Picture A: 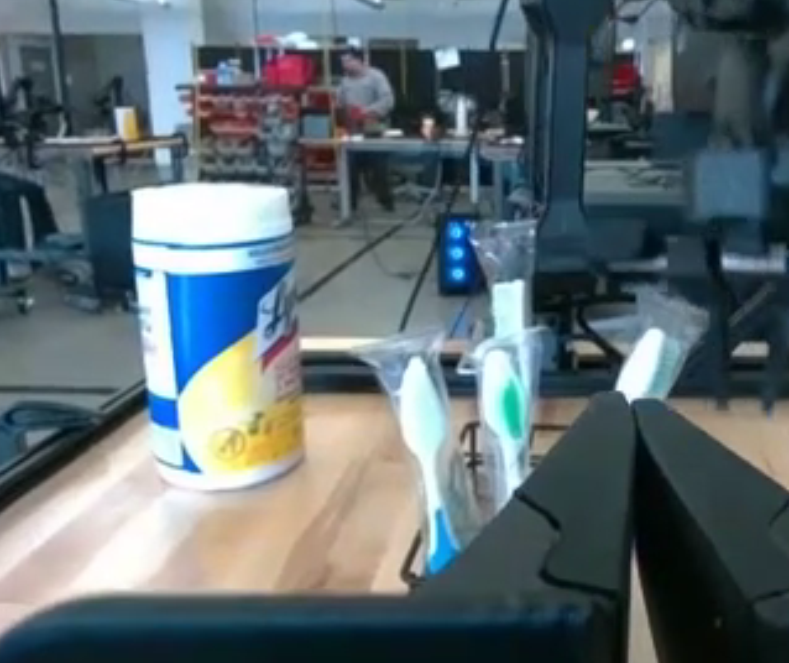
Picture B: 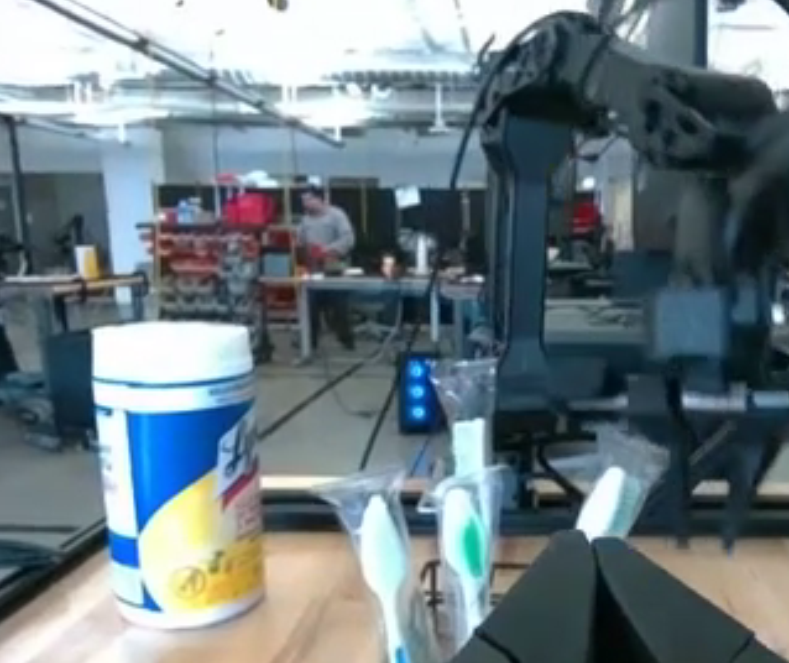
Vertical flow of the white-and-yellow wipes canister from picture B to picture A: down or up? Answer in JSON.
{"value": "up"}
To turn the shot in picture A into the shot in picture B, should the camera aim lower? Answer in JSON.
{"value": "no"}
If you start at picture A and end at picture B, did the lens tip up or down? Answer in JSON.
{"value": "up"}
